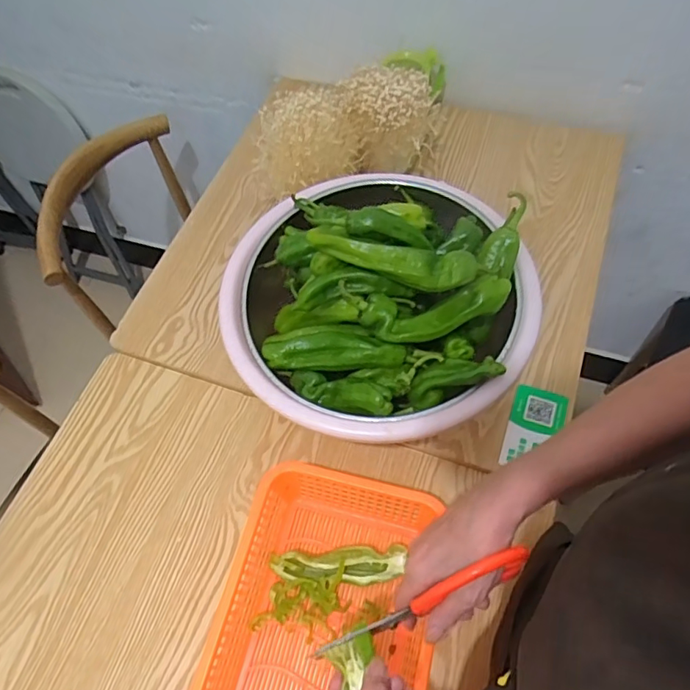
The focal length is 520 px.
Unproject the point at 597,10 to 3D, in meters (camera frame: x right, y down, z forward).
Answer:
(0.277, -0.365, 0.596)

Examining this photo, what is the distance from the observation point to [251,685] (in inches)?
19.59

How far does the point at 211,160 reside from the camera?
118.5 centimetres

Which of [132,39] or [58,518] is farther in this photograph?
[132,39]

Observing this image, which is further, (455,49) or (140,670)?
(455,49)

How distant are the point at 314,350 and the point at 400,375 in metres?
0.094

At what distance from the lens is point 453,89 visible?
0.869 meters

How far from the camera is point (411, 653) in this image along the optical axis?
478mm

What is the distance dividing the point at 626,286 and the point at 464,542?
0.904 meters

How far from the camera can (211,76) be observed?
1.017 meters

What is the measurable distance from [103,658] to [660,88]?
0.985 m

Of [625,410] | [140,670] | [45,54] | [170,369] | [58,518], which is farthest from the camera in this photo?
[45,54]

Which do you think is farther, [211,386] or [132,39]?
[132,39]

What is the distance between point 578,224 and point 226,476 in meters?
0.585

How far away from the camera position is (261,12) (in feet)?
2.740

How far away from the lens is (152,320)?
2.339ft

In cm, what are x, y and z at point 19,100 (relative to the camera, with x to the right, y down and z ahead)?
(-72.3, -53.9, 116.3)

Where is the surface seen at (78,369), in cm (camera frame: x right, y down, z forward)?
(-78.8, 7.5, 151.3)

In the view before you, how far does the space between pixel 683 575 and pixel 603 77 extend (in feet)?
2.433

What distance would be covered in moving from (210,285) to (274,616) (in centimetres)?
43.4

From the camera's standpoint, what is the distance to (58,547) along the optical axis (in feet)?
1.876

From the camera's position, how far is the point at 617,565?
0.242m

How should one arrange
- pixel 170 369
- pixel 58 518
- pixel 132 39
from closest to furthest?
1. pixel 58 518
2. pixel 170 369
3. pixel 132 39
